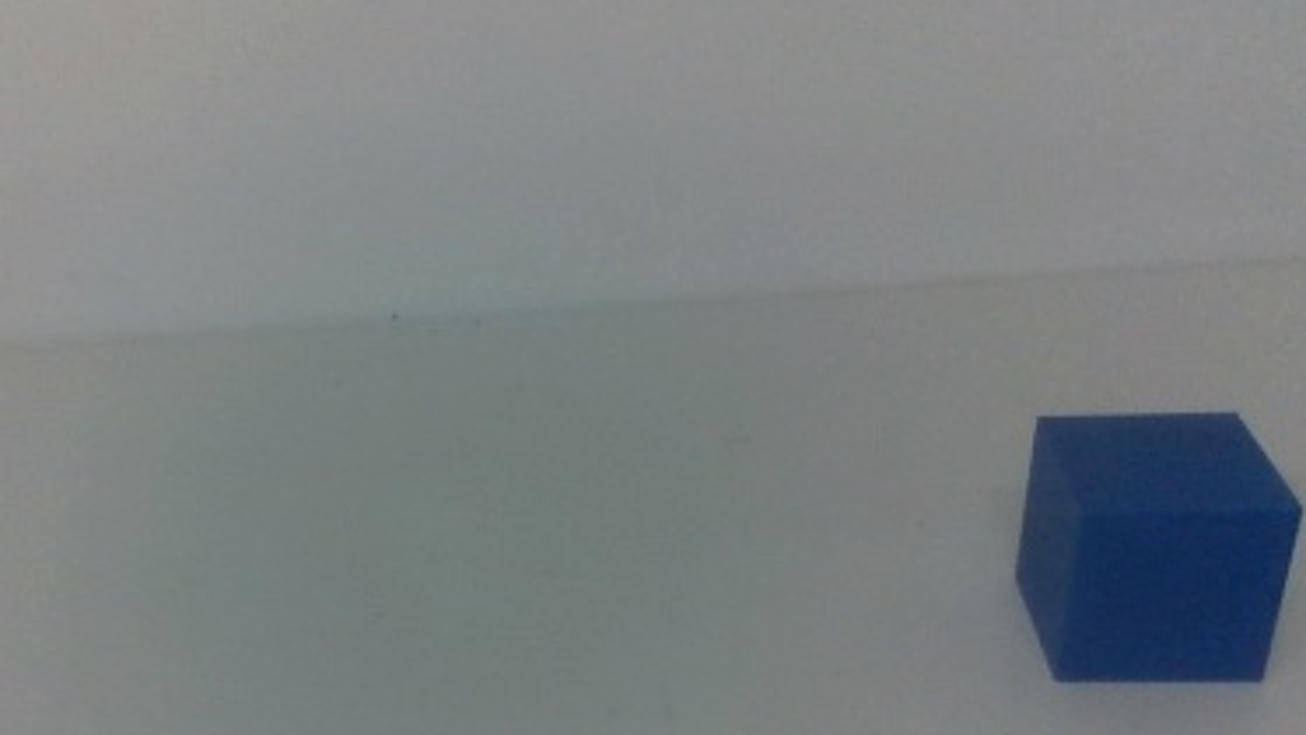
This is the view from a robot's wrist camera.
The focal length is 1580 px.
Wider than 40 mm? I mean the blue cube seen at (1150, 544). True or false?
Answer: True.
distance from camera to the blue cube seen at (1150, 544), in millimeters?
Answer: 386 mm.
